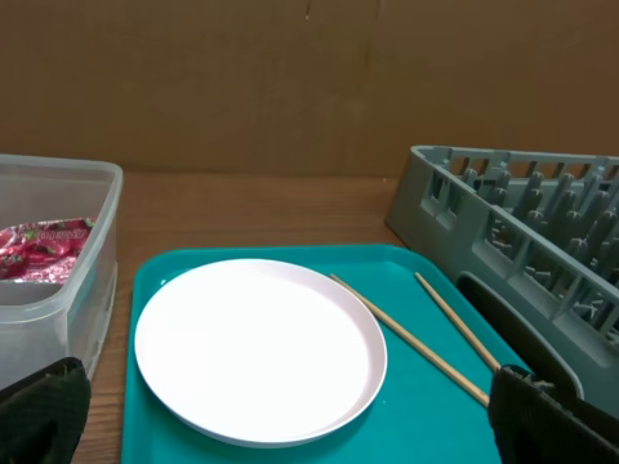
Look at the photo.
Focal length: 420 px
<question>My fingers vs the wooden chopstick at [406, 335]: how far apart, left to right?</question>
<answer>right by 10.0 centimeters</answer>
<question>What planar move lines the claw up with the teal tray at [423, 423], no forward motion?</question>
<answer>right by 9.3 centimeters / down by 17.5 centimeters</answer>
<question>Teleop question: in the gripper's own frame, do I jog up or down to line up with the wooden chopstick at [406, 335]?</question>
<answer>down</answer>
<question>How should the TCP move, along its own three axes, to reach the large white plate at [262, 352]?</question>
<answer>left by 2.2 centimeters / down by 15.1 centimeters / forward by 17.8 centimeters</answer>
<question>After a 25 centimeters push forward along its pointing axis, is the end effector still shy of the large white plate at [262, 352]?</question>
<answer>no</answer>
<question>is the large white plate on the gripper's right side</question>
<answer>no</answer>
